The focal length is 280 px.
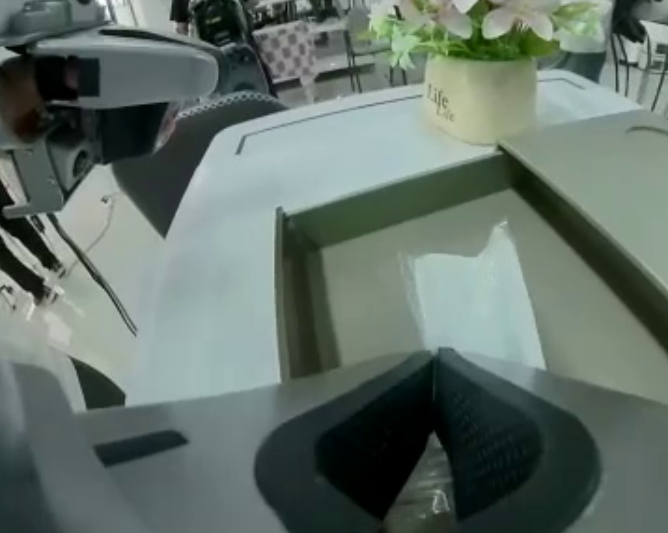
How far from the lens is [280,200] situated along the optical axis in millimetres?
246

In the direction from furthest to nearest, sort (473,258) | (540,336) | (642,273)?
(473,258) → (540,336) → (642,273)

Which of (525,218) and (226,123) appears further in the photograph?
(226,123)

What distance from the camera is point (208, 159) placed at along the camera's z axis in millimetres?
341

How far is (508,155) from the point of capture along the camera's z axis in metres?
0.148

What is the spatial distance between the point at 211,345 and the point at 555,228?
8.75 inches

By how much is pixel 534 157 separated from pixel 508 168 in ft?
0.108

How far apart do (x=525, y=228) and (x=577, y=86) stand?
35.9cm

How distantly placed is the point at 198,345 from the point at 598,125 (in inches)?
12.21

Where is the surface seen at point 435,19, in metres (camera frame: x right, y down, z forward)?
(0.063, -0.186, 0.154)

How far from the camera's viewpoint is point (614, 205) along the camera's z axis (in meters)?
0.089

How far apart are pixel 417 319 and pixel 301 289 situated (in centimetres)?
6.6

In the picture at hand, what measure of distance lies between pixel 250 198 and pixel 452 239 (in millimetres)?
183

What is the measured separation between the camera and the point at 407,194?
0.165m

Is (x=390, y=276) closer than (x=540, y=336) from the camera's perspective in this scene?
No

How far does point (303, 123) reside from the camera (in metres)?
0.340

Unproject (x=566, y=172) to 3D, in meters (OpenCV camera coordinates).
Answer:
(0.122, -0.048, 0.111)

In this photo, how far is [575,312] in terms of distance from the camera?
4.25 inches

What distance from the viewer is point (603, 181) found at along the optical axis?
0.099 metres

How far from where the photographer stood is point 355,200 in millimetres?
163

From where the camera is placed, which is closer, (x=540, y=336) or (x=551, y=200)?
(x=540, y=336)

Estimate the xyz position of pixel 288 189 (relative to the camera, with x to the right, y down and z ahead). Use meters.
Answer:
(-0.042, -0.067, 0.253)

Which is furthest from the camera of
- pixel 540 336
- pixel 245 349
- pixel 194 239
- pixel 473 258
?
pixel 194 239
